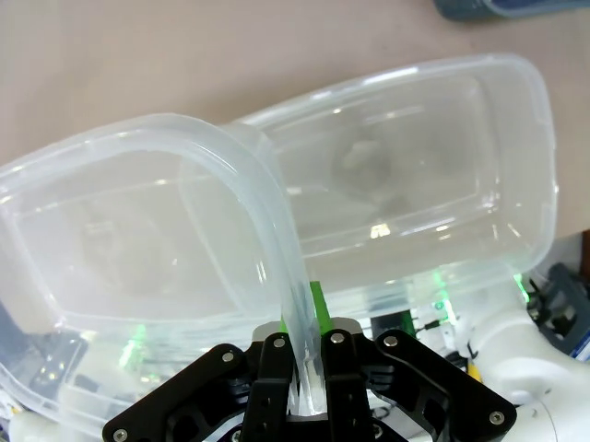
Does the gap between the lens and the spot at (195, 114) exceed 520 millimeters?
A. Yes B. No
B
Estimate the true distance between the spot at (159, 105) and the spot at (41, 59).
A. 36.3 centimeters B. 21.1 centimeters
B
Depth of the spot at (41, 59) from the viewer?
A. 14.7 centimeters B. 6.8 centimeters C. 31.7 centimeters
C
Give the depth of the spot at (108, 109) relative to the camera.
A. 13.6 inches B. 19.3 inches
A
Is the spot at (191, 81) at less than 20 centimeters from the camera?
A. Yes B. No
B
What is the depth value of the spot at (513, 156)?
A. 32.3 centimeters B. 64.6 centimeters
A
